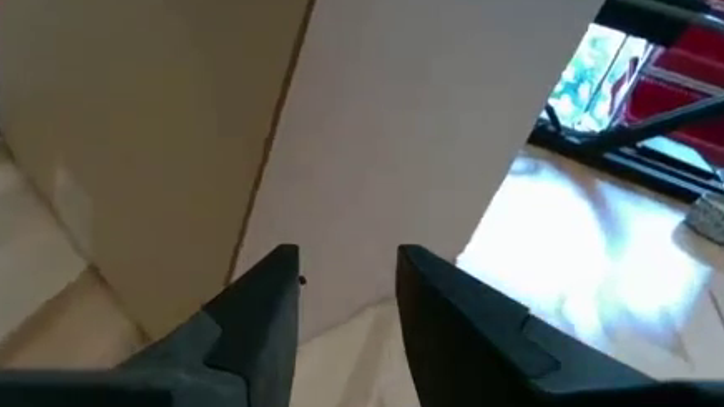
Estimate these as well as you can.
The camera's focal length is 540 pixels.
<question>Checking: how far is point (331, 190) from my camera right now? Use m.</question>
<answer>About 0.224 m from the camera.</answer>
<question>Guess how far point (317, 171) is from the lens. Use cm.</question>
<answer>About 21.0 cm from the camera.</answer>
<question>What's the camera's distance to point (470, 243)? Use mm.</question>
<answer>About 434 mm from the camera.</answer>
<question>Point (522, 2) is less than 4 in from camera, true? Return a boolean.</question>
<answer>False</answer>
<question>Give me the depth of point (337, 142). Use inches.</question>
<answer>Around 8.2 in.</answer>
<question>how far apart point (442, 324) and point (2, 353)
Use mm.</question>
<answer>~233 mm</answer>
